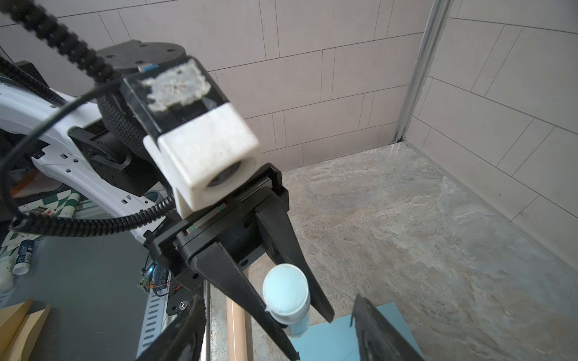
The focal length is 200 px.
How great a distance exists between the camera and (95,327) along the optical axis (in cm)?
41.0

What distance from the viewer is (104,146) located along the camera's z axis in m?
0.191

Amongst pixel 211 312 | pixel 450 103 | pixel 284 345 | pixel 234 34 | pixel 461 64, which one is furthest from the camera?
pixel 450 103

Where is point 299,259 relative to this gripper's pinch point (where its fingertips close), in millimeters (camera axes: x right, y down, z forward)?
(15, -12, 35)

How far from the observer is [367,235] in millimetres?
497

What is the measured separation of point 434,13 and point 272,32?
17.50 inches

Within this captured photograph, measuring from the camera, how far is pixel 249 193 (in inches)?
5.82

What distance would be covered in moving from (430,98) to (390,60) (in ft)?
0.565

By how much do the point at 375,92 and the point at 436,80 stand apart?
16.7 cm

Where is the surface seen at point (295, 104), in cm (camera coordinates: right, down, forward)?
(5.1, -26.3, 63.3)

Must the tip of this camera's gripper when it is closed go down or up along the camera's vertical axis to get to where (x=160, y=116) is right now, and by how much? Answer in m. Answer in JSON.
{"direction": "up", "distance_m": 0.075}

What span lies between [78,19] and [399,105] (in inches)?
34.94

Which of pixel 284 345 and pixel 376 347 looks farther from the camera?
pixel 284 345

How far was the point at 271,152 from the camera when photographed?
0.717 metres

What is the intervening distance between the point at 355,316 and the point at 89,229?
15.4 cm

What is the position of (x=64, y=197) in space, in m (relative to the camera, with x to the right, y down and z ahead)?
(-0.716, 0.004, 0.676)

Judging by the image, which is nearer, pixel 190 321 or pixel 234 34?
pixel 190 321

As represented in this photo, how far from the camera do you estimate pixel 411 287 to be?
409mm

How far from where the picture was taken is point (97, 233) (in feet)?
0.413

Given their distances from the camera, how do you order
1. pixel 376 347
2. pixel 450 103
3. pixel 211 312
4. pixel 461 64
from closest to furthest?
1. pixel 376 347
2. pixel 211 312
3. pixel 461 64
4. pixel 450 103

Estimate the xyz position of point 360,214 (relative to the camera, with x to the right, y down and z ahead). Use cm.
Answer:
(21.8, 5.1, 54.2)

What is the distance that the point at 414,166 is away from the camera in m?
0.646

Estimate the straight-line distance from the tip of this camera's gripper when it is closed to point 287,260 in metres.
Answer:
0.039

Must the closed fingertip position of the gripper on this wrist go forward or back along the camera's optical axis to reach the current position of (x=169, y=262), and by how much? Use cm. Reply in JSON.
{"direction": "forward", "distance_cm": 3.9}

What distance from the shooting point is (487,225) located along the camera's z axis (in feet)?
1.587

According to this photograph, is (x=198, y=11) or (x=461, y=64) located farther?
(x=461, y=64)

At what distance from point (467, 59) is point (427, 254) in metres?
0.483
